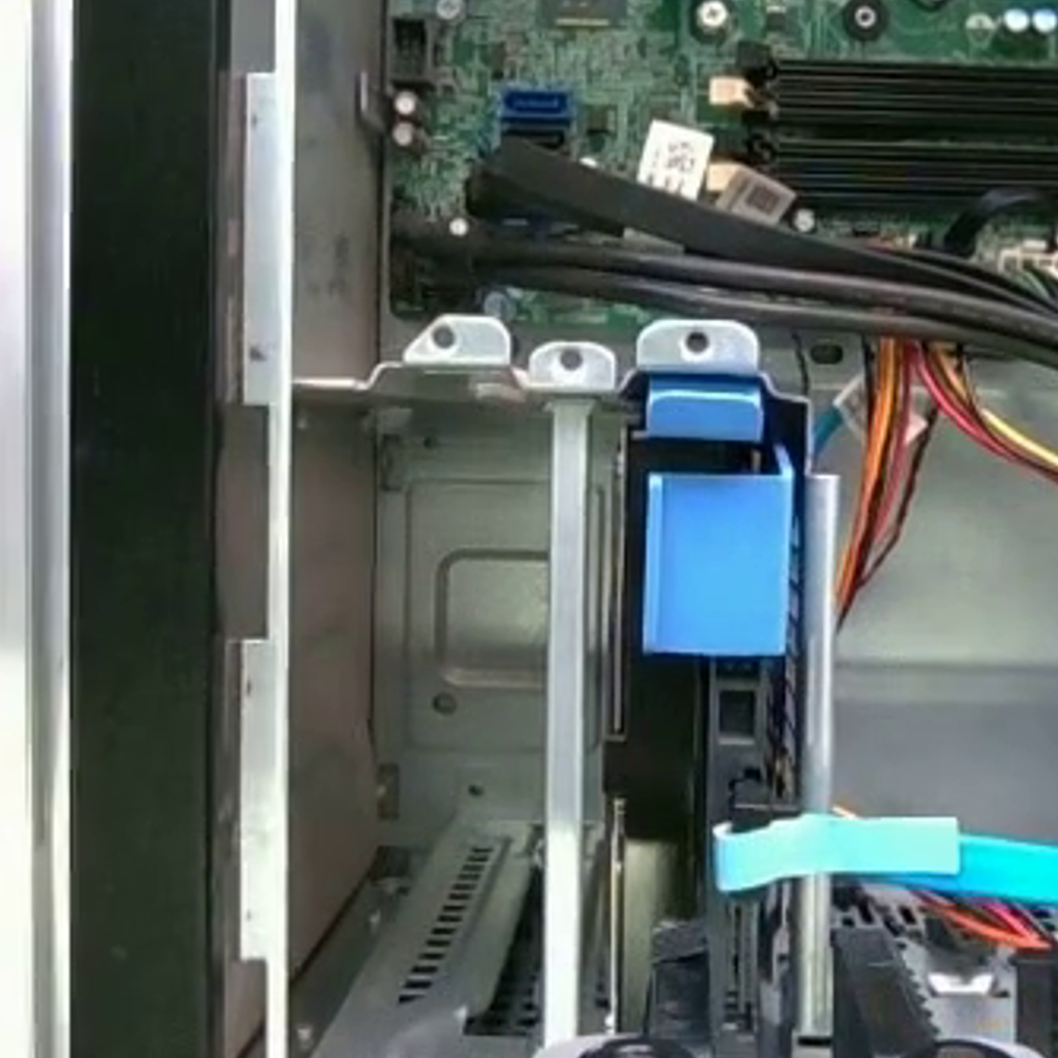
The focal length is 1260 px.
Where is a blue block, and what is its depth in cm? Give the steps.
Position in the image: (720, 530)
Endpoints: (713, 653), (721, 476)
Apparent size = √((721 - 713)² + (653 - 476)²) = 177 px
Actual size ≈ 2.5 cm
Distance = focal length × actual size / apparent size = 1260 × 2.5 / 177 = 17.8 cm
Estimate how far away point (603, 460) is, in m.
0.19
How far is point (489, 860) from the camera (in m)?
0.31
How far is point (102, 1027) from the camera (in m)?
0.16
